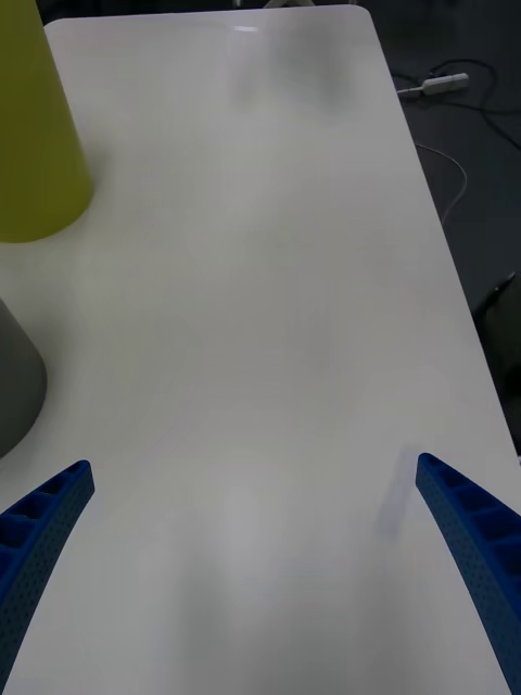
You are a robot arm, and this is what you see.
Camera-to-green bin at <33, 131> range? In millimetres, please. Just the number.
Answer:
416
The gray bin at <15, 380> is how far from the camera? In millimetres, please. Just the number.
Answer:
356
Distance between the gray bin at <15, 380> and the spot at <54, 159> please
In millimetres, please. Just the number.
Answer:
252
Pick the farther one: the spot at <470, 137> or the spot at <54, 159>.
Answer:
spot at <470, 137>
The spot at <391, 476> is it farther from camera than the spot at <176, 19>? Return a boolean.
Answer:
False
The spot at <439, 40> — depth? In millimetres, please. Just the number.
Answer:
2210
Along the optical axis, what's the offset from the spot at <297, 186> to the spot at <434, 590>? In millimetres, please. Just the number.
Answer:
-222
